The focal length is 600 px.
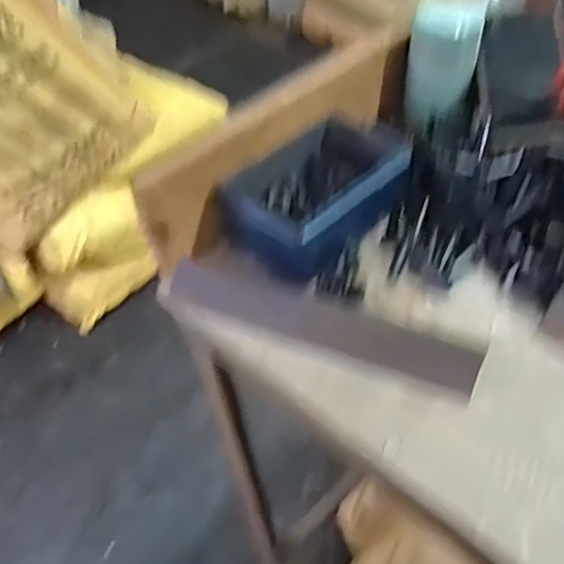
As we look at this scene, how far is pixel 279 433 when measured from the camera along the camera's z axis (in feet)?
3.790

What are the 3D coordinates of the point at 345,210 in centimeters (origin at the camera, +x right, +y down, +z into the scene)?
(4.9, -5.6, 46.5)

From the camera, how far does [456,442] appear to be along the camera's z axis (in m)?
0.379

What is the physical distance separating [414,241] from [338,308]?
8.9 cm

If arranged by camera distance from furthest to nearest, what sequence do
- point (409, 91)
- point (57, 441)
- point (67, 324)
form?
point (67, 324)
point (57, 441)
point (409, 91)

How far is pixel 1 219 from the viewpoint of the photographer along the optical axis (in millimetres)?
1391

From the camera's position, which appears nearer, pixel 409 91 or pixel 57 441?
pixel 409 91

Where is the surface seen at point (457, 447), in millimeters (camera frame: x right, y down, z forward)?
(111, 104, 377)

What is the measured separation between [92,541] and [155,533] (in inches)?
5.57

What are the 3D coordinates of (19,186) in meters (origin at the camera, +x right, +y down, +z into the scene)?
(-0.604, -0.219, 1.373)

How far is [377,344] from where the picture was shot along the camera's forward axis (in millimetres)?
448

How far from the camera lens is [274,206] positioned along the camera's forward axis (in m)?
0.514

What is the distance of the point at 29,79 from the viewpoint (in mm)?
1281

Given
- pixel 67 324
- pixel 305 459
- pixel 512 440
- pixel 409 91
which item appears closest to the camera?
pixel 512 440

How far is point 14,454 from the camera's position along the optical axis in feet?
4.459

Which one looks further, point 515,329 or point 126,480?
point 126,480

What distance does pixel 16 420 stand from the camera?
142.2 centimetres

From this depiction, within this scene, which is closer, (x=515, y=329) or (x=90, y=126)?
(x=515, y=329)

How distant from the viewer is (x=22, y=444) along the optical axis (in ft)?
4.522

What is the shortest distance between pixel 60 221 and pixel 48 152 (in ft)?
0.593

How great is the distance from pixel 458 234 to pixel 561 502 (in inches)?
8.65

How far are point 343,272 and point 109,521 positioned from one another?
978mm

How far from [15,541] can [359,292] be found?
1.105 m
